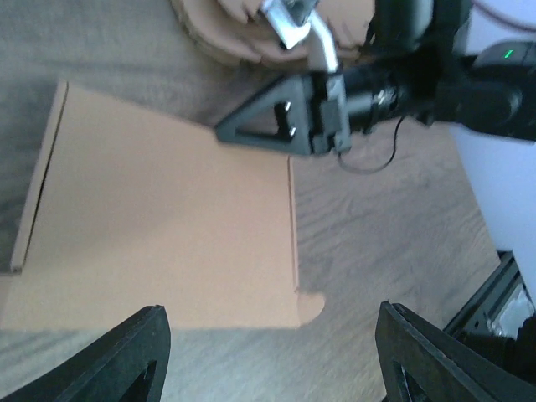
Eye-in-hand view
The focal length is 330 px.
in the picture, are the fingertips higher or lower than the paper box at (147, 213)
lower

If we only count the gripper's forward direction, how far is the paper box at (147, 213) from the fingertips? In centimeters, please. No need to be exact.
~14 centimeters

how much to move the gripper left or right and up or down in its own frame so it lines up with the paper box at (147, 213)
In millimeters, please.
88 millimeters left; 32 millimeters down

